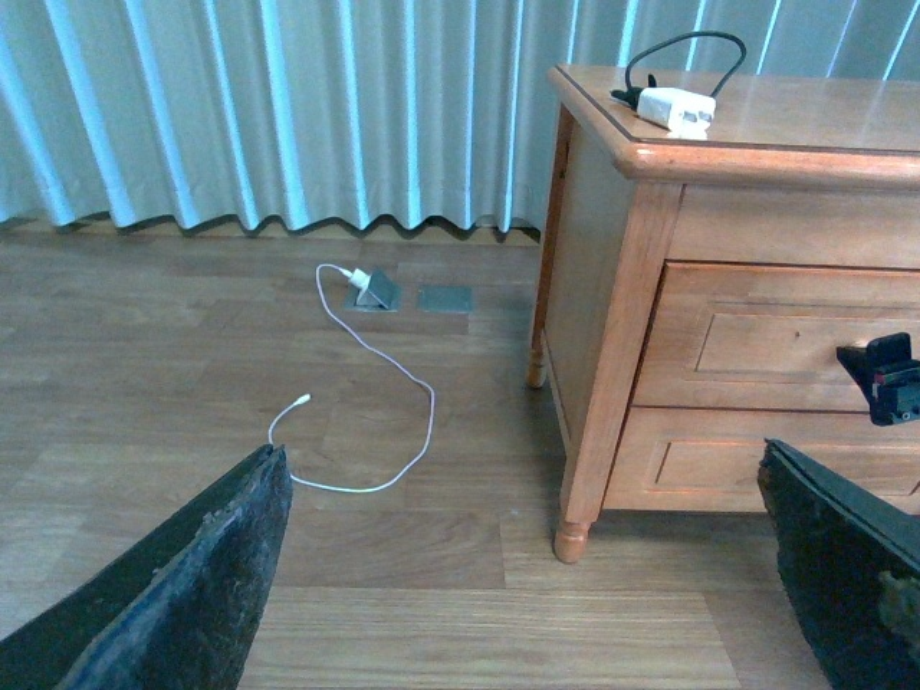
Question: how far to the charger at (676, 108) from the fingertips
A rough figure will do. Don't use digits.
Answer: forty centimetres

